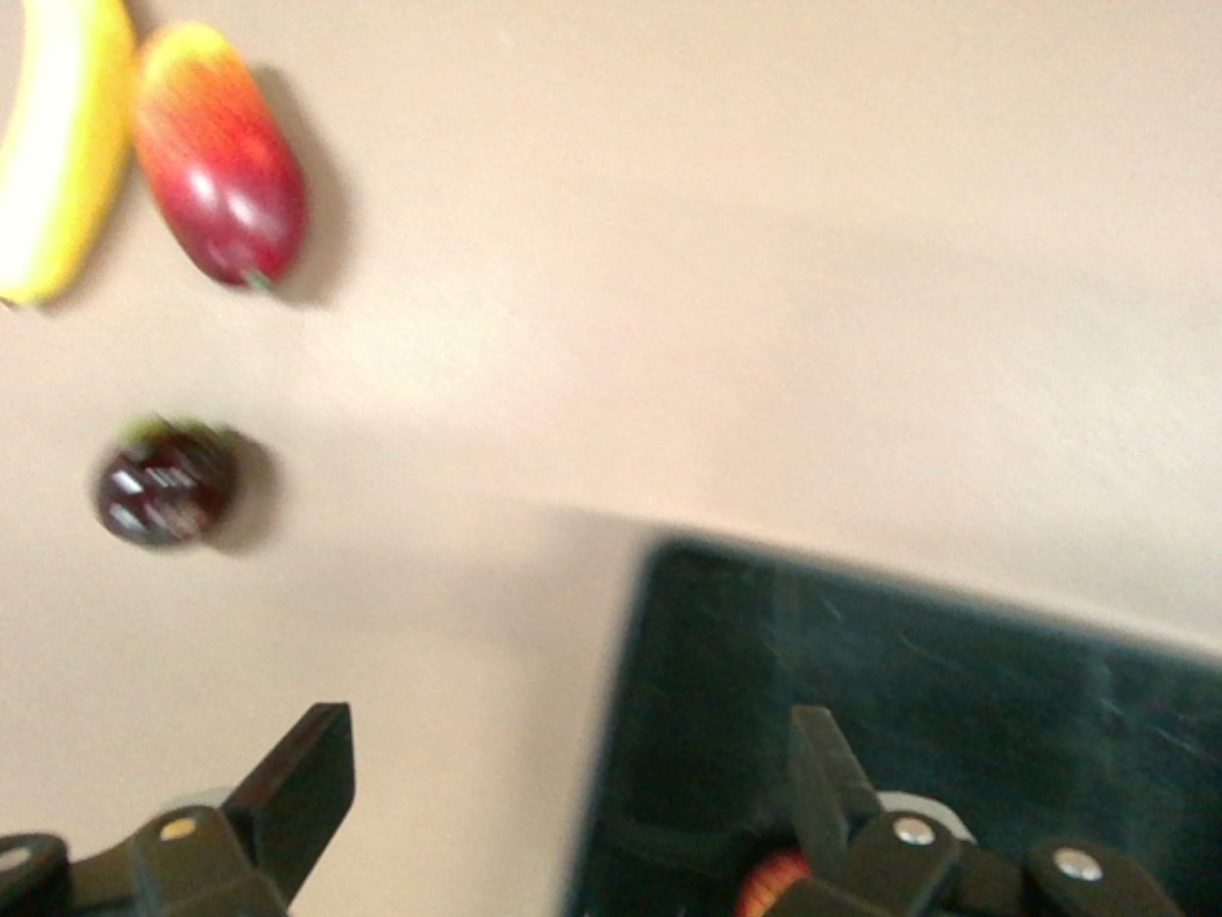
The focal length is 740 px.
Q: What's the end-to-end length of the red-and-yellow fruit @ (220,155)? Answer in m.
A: 0.121 meters.
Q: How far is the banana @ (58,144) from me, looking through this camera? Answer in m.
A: 0.361 meters.
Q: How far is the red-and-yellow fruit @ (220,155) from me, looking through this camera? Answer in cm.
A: 31.8 centimeters.
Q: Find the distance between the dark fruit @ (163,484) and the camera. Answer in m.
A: 0.333 meters.
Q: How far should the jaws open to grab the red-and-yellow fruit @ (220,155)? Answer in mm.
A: 62 millimeters.
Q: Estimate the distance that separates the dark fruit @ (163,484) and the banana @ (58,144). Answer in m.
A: 0.183 meters.
